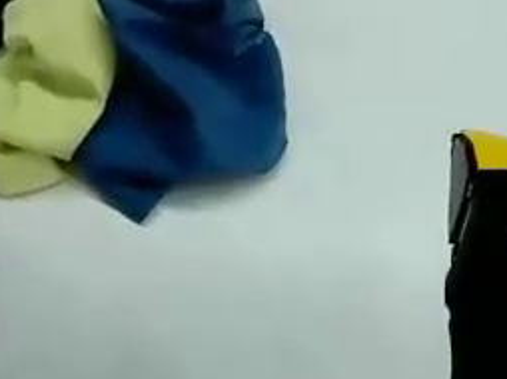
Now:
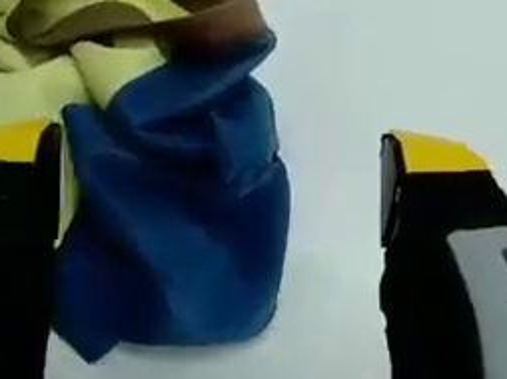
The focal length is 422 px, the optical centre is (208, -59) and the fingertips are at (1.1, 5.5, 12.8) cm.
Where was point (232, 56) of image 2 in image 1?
out of view
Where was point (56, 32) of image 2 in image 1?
out of view
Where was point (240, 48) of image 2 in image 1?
out of view
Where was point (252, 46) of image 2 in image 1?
out of view
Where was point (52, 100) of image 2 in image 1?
out of view
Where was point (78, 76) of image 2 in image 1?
out of view
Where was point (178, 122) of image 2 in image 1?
out of view
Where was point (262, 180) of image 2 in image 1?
[255, 41]
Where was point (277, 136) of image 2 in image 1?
[261, 10]
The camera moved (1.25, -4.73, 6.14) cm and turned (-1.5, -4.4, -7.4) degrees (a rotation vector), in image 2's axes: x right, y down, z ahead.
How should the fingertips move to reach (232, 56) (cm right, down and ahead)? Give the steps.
In image 1: out of view, so can't triangulate
Depth by eye ≈ 16.4 cm
Right of the camera = (x - centre x) · depth / focal length = (232 - 208) · 16.4 / 422 = 0.9 cm
Down from the camera = (y - centre y) · depth / focal length = (56 - (-59)) · 16.4 / 422 = 4.5 cm
From the fingertips = (right, down, depth) - fingertips = (0.9, 4.5, 16.4) - (1.1, 5.5, 12.8) = (-0.2, -1.0, 3.6) cm
Would the fingertips close on that exact spot? no
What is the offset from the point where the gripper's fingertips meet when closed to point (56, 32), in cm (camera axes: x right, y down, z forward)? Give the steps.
In image 1: out of view, so can't triangulate
Depth by eye ≈ 17.3 cm
Right of the camera ≈ -6.6 cm
Down from the camera ≈ 4.0 cm
From the fingertips = (right, down, depth) - fingertips = (-6.6, 4.0, 17.3) - (1.1, 5.5, 12.8) = (-7.7, -1.5, 4.5) cm
Would the fingertips close on that exact spot? no
